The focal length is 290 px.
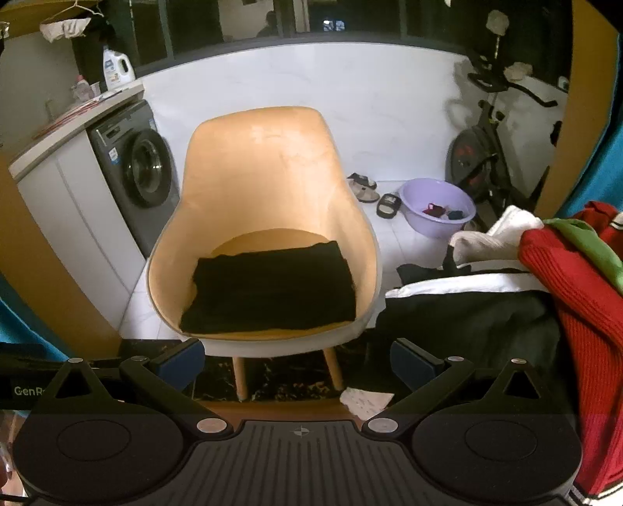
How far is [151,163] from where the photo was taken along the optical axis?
4.942 feet

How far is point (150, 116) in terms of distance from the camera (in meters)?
1.441

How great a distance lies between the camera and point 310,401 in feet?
3.112

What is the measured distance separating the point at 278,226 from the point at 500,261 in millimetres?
663

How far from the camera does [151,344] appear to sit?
117.9cm

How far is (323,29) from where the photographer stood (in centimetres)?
127.0

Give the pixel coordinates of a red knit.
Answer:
(584, 296)

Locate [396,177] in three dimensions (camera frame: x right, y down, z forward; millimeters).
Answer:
(703, -665, 1913)

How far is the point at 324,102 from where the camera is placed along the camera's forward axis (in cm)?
154.8

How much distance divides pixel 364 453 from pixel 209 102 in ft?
6.139

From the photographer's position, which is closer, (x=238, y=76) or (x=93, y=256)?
(x=93, y=256)

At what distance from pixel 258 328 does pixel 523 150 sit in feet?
6.300

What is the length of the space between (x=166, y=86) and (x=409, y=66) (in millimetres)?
1468

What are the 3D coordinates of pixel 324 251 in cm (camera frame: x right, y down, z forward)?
(7.5, -5.6, 81.4)

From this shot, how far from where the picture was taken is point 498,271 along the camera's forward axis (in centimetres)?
41.4

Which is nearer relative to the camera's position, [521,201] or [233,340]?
[233,340]

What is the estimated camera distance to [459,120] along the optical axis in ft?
5.069

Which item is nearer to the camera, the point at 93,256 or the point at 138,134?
the point at 93,256
